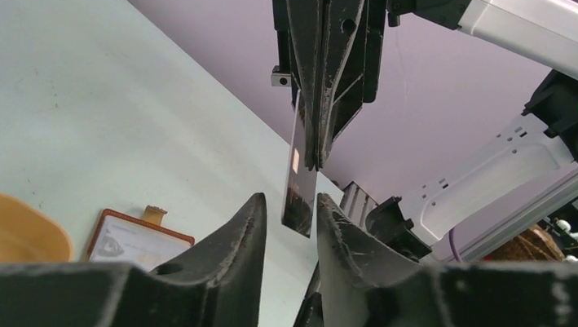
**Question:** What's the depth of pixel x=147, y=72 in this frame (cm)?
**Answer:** Approximately 60.3 cm

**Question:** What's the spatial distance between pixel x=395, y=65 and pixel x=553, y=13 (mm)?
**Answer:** Approximately 416 mm

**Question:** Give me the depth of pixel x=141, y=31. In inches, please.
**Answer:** Approximately 27.3 in

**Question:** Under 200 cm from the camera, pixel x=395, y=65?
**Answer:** Yes

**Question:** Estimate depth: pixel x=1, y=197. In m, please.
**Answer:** Approximately 0.280 m

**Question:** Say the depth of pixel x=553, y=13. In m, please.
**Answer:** Approximately 0.294 m

